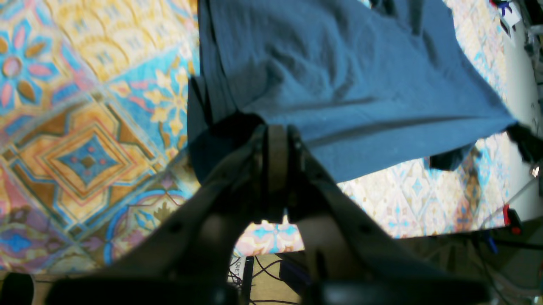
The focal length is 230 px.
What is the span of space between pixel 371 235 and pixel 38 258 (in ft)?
0.79

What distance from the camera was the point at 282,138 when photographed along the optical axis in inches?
4.26

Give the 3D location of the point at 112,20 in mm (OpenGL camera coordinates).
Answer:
(-144, 119, -201)

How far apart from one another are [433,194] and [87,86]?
0.57 metres

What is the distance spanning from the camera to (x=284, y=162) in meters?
0.10

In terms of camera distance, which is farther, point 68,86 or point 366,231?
point 68,86

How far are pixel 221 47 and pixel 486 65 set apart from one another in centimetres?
78.6

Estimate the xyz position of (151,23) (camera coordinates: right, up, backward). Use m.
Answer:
(-0.118, 0.124, -0.216)

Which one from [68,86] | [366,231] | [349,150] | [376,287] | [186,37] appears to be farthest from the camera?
[349,150]

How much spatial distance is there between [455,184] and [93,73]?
0.66 metres

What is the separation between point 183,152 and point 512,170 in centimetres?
99.1

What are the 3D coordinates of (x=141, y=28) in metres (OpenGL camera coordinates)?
(-0.124, 0.117, -0.212)

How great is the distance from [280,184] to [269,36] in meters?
0.22

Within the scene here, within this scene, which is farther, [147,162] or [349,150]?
[349,150]

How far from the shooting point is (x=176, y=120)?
223mm

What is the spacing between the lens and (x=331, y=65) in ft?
0.99

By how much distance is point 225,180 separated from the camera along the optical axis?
8.5 cm

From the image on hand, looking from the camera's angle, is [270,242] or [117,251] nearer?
[117,251]

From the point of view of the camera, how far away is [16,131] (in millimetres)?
168

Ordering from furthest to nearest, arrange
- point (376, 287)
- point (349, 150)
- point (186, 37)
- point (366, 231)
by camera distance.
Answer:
point (349, 150), point (186, 37), point (366, 231), point (376, 287)

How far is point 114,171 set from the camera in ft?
0.65

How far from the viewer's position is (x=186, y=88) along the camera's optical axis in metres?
0.23

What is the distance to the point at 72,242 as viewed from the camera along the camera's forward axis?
18.1cm
